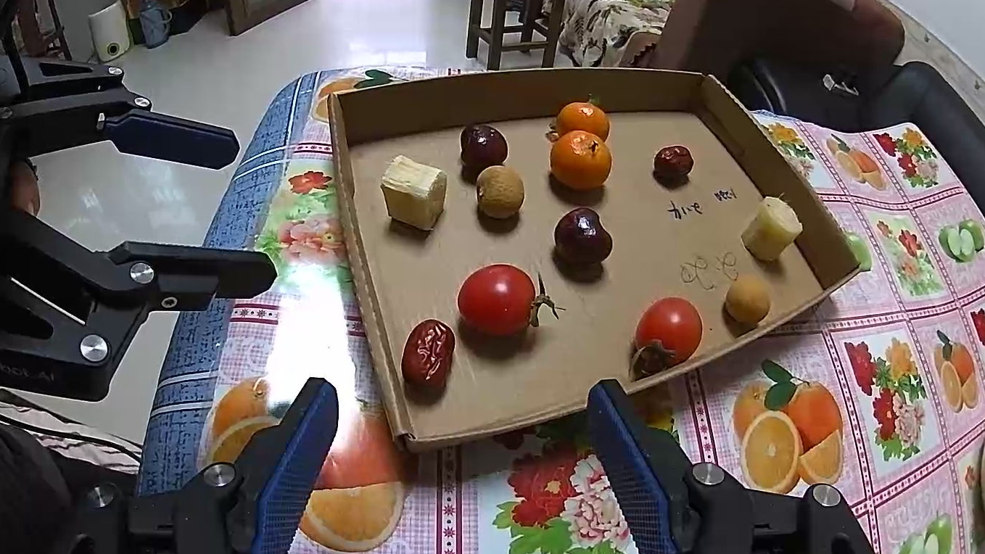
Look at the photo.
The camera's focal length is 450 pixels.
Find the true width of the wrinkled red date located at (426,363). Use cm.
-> 2.0 cm
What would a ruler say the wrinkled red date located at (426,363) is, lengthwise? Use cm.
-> 2.9 cm
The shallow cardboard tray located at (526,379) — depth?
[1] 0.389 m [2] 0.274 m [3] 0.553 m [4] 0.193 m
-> 4
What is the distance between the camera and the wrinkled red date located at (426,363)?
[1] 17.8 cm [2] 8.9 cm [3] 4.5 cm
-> 1
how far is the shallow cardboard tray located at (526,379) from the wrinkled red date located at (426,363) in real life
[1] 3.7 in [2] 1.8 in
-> 2
